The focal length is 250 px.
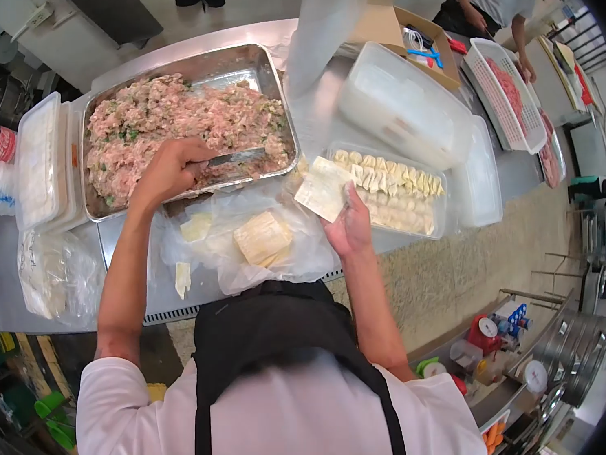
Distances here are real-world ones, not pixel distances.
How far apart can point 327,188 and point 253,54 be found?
361 millimetres

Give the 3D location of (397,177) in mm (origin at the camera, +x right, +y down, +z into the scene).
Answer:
(218, -112, 535)

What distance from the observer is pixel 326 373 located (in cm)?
22.5

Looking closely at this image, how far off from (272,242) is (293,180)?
133 millimetres

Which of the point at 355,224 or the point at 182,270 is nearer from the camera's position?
the point at 355,224

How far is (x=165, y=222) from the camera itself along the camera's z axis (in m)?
0.472

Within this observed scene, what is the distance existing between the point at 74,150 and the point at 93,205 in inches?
6.18

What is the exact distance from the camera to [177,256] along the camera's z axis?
1.605ft

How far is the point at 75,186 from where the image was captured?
0.397m

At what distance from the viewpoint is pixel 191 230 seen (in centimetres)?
49.3

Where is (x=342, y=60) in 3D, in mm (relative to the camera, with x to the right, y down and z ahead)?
(123, -458, 575)

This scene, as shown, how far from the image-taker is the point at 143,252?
0.981 ft

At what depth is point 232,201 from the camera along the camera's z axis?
19.64 inches

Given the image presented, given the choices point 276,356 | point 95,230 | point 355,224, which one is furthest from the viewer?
point 95,230

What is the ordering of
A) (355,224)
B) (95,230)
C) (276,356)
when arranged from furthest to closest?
(95,230) > (355,224) > (276,356)

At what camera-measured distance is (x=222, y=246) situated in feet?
1.619

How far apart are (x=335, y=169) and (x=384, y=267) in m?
1.291

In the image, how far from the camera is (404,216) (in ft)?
1.796

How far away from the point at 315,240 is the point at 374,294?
168mm

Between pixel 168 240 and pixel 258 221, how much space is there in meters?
0.202

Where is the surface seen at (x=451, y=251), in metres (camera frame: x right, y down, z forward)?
(1.153, 0.184, 1.678)

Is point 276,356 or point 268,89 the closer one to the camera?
point 276,356
